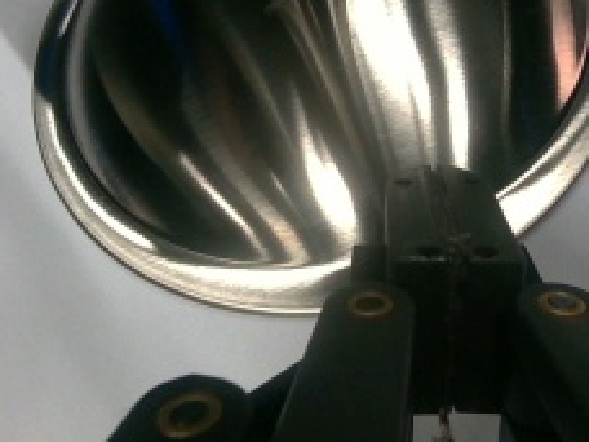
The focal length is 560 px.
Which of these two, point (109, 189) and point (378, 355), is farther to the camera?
point (109, 189)

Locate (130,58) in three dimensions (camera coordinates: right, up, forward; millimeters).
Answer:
(-38, 38, 135)

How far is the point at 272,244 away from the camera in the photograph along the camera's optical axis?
4.03 inches

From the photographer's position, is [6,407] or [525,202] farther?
[6,407]

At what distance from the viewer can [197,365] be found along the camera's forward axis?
0.120 metres

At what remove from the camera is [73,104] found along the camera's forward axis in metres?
0.143

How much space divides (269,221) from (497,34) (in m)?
0.059

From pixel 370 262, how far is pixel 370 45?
5.2 cm

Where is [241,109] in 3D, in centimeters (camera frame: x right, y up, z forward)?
(-1.0, 2.3, 11.6)

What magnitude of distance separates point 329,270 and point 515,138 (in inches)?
1.66

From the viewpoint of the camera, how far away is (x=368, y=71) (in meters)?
0.113

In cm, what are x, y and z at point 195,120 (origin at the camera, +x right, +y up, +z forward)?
(-2.0, 2.1, 11.8)

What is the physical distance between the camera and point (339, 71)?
11.4 cm

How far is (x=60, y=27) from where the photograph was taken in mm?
152

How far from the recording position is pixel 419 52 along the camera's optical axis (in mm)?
113

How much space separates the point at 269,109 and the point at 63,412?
0.075m

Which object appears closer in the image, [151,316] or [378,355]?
[378,355]

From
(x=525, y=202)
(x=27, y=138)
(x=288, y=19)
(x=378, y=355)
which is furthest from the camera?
(x=27, y=138)

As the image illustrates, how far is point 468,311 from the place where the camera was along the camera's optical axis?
76mm

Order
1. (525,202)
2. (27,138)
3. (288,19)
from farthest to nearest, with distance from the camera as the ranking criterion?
(27,138), (288,19), (525,202)

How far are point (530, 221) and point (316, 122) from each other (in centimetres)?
4.5

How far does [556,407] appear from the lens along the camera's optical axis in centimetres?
5.8

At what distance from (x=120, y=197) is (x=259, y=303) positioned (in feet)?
0.151
